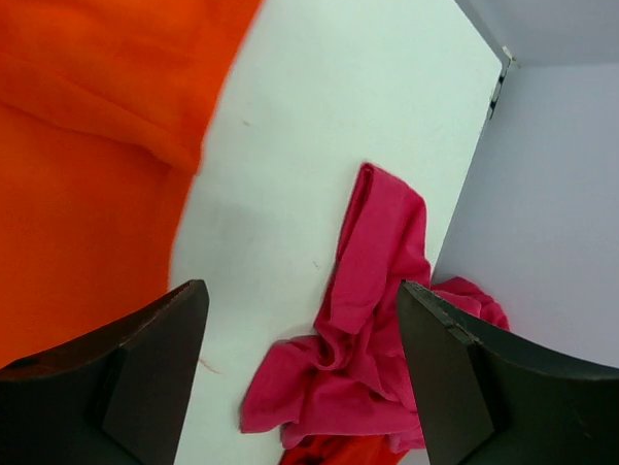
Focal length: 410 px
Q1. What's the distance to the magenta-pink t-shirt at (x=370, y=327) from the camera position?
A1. 32.0 cm

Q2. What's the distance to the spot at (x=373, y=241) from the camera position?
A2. 31.9 cm

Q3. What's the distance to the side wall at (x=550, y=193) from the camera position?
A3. 43.3 cm

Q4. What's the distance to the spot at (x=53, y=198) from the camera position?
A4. 17.7 cm

